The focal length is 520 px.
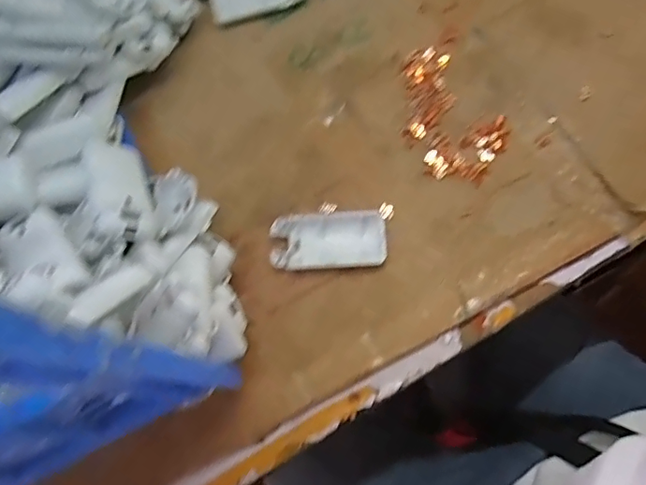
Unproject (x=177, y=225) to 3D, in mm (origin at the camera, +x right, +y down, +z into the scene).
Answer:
(-110, -13, 396)

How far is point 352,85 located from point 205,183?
165 mm

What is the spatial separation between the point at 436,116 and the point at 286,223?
17.1 cm

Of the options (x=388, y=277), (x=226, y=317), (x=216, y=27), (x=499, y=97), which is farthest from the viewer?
(x=216, y=27)

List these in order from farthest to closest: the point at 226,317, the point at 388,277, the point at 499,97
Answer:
the point at 499,97 → the point at 388,277 → the point at 226,317

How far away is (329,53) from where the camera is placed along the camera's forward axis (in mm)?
507

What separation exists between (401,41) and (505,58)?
0.321 feet

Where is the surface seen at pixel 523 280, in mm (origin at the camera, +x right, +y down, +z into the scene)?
(162, 31, 422)

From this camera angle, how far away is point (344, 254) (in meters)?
0.435

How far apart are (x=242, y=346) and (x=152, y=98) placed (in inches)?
10.11

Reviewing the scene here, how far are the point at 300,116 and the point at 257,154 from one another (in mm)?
55

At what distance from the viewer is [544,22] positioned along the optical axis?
48.4cm

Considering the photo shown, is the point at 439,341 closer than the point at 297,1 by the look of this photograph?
Yes

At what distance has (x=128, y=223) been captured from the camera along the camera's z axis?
1.224 ft

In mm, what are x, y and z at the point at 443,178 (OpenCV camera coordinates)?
(105, -56, 459)

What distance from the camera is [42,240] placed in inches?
13.89

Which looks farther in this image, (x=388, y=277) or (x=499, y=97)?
(x=499, y=97)

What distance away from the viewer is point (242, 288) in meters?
0.444

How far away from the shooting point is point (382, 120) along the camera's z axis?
48.5 centimetres

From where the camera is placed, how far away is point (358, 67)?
0.501 meters

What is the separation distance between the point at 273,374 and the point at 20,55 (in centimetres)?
32.8

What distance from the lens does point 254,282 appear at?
0.443 metres

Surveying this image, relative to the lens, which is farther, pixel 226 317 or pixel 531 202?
pixel 531 202
